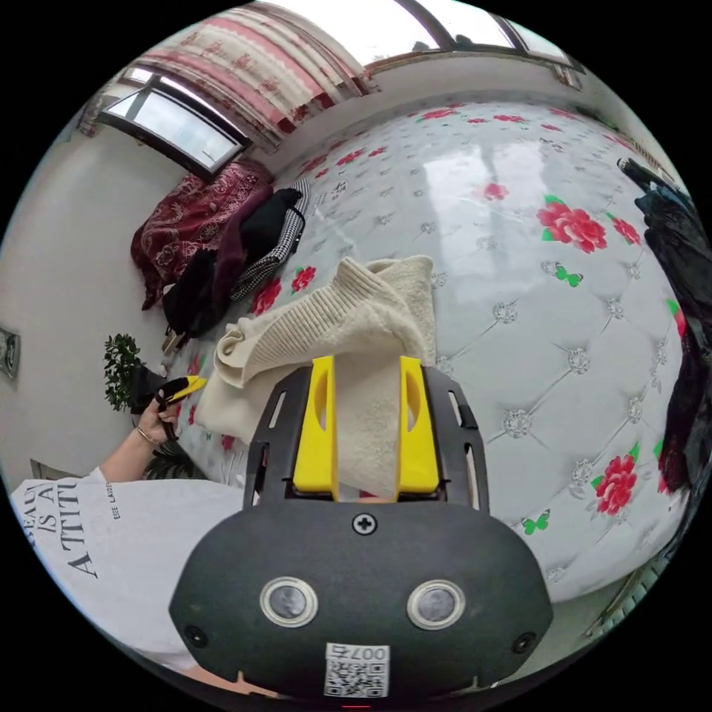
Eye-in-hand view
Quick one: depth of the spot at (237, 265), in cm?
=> approx. 47.6 cm
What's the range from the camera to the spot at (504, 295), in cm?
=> approx. 24.3 cm
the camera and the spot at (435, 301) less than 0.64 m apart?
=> yep
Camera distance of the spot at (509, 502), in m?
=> approx. 0.172 m
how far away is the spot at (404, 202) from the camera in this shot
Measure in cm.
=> approx. 40.0 cm
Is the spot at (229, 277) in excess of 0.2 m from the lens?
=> yep
